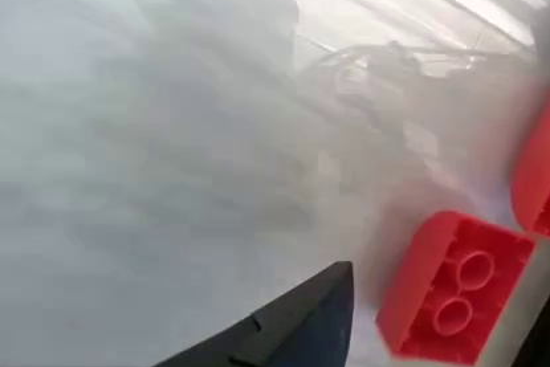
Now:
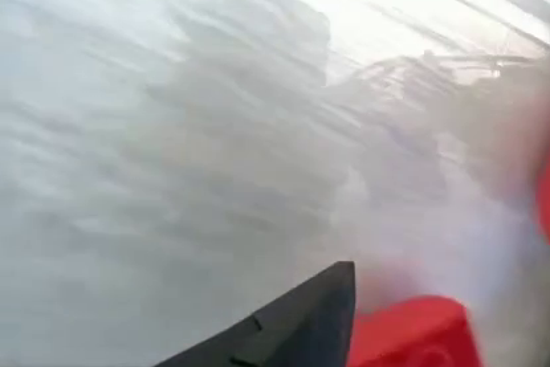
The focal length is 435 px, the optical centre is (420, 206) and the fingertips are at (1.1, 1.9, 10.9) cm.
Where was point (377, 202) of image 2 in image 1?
[355, 186]
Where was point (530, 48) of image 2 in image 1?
[501, 43]
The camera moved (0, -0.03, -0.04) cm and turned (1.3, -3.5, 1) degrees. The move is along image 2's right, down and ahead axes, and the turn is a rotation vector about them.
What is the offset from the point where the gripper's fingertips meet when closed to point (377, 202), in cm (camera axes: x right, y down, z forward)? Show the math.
Match in image 1: (355, 186)
Lens distortion: small
Without the rotation = (355, 186) rotated by (-1.3, 3.5, -1) degrees = (382, 197)
Parallax in x = 382 - 377 = 5 px, too small to triangulate
Depth by eye ≈ 13.3 cm
Right of the camera = (x - centre x) · depth / focal length = (377 - 420) · 13.3 / 435 = -1.3 cm
Down from the camera = (y - centre y) · depth / focal length = (202 - 206) · 13.3 / 435 = -0.1 cm
From the fingertips = (right, down, depth) - fingertips = (-1.3, -0.1, 13.3) - (1.1, 1.9, 10.9) = (-2.4, -2.0, 2.4) cm
Would the fingertips close on that exact spot? no
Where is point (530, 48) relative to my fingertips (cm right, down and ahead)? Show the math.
Match in image 1: (501, 43)
Lens distortion: small
Without the rotation = (501, 43) rotated by (-1.3, 3.5, -1) degrees = (525, 50)
Parallax in x = 525 - 530 = -5 px, too small to triangulate
Depth by eye ≈ 13.3 cm
Right of the camera = (x - centre x) · depth / focal length = (530 - 420) · 13.3 / 435 = 3.4 cm
Down from the camera = (y - centre y) · depth / focal length = (48 - 206) · 13.3 / 435 = -4.8 cm
From the fingertips = (right, down, depth) - fingertips = (3.4, -4.8, 13.3) - (1.1, 1.9, 10.9) = (2.3, -6.7, 2.4) cm
Would the fingertips close on that exact spot? no
